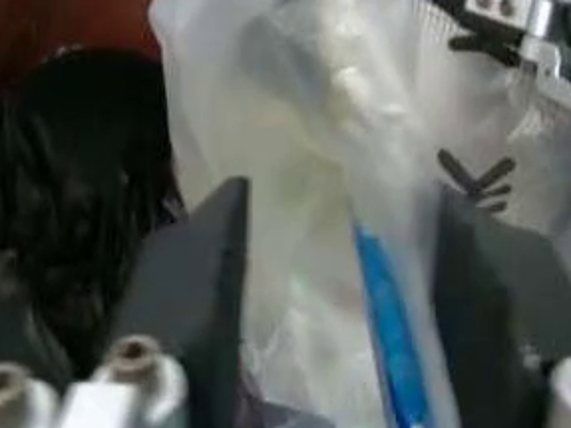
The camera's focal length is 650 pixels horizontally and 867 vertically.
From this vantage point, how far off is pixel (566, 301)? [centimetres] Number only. 9.7
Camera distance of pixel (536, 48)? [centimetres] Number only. 23.2
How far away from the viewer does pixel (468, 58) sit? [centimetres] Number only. 26.3
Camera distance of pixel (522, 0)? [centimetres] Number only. 24.0
